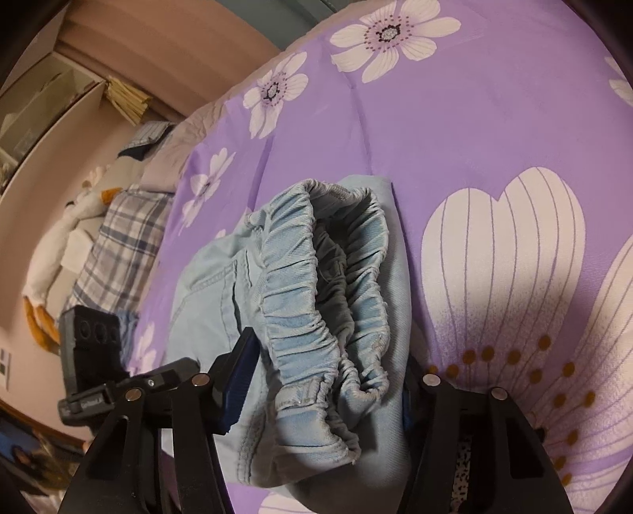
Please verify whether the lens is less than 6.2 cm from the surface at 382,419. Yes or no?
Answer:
no
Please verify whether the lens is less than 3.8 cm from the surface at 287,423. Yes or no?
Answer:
no
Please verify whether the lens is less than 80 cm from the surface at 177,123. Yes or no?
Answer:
no
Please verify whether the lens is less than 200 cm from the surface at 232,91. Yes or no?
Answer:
yes
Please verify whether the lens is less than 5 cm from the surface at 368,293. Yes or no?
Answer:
no
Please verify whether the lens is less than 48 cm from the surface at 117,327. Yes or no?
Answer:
yes
